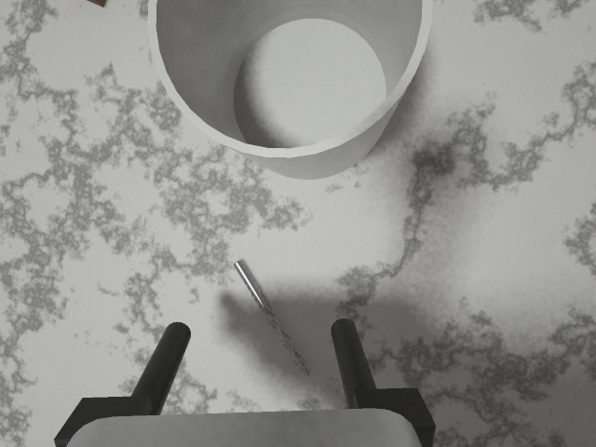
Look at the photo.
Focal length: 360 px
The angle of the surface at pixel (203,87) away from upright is 0 deg.
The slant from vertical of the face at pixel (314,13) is 1 deg.
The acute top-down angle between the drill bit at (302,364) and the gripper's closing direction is 58 deg.
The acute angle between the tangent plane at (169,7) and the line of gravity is 0 deg.
